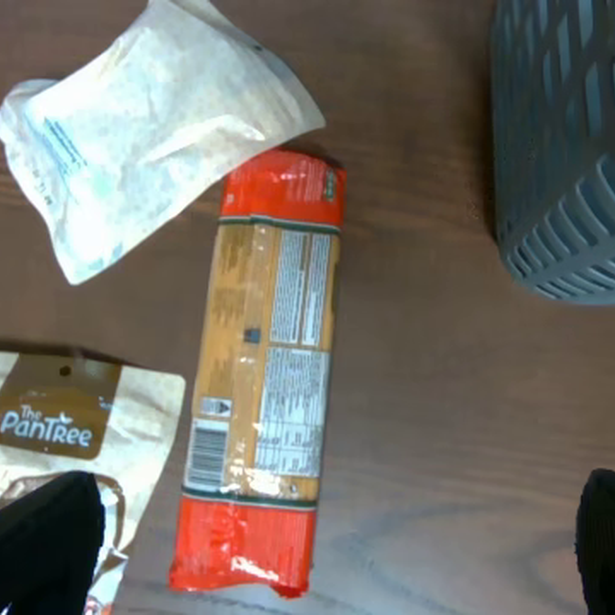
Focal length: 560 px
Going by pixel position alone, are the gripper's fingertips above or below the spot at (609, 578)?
The gripper's fingertips appear above the spot at (609, 578) in the image.
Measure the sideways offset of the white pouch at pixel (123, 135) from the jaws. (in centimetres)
About 13.5 cm to the left.
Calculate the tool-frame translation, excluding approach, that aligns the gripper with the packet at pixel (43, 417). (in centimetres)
Go 17.6 cm to the left and 14.3 cm down.
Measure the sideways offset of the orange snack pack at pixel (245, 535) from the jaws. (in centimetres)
About 4.8 cm to the left.
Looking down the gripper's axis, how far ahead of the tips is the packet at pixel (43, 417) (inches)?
8.3 in.
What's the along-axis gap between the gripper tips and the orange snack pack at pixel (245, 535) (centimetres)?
Looks like 17.4 cm.
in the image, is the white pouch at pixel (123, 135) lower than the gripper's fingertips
No.
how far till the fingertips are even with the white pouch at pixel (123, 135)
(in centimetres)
Something like 31.5 cm.
